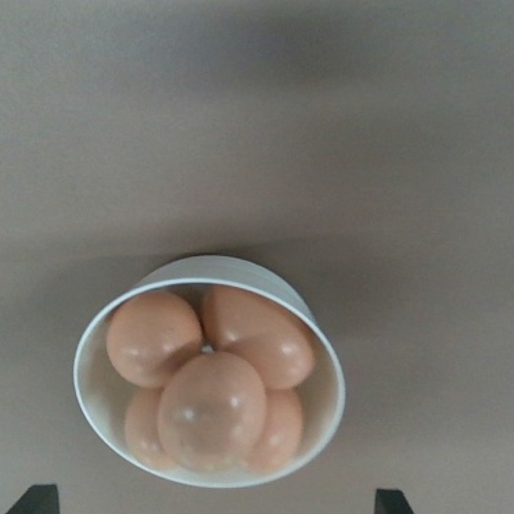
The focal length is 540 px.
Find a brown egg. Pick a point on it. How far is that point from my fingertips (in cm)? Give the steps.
Where the fingertips would meet: pixel (221, 502), depth ≈ 16.4 cm
Brown egg: pixel (212, 412), depth ≈ 20.7 cm
Ahead = object depth − fingertip depth = 20.7 − 16.4 = 4.3 cm
Right of the fingertips ≈ -0.6 cm
Down from the fingertips ≈ -1.9 cm
Distance = √(ahead² + right² + down²) = √(4.3² + (-0.6)² + (-1.9)²) = 4.7 cm
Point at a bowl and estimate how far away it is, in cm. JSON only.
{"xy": [104, 394], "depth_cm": 25.5}
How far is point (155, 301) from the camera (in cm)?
22.7
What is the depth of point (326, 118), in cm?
22.0
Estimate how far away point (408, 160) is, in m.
0.227
